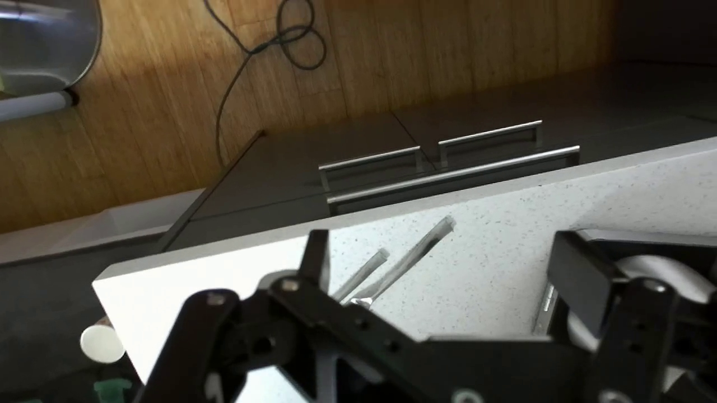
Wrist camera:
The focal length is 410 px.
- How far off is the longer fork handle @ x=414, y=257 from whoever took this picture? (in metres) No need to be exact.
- Around 0.48m.
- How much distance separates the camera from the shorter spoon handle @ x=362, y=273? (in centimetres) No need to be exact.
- 49cm, roughly.
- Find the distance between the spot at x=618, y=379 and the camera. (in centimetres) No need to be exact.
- Roughly 7cm from the viewpoint.
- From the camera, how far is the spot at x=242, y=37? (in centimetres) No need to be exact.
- Looks like 124cm.
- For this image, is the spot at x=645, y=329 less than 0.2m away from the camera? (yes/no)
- Yes
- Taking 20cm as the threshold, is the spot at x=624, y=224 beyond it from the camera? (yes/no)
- Yes
